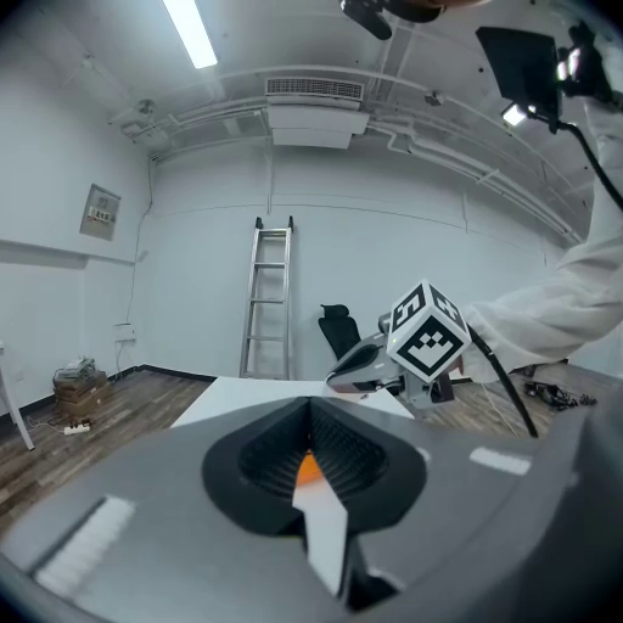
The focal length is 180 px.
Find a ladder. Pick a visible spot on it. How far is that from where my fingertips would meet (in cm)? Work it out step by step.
Where the fingertips would meet: at (320, 394), depth ~ 11.0 cm
Ladder: at (265, 299), depth ~ 164.4 cm
Ahead = object depth - fingertip depth = 164.4 - 11.0 = 153.4 cm
Right of the fingertips ~ -39.5 cm
Down from the fingertips ~ -14.9 cm
Straight-line distance = sqrt(ahead**2 + right**2 + down**2) = sqrt(153.4**2 + (-39.5)**2 + (-14.9)**2) = 159.1 cm
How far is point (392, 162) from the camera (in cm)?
169.5
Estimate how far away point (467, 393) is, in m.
1.630
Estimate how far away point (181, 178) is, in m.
1.665
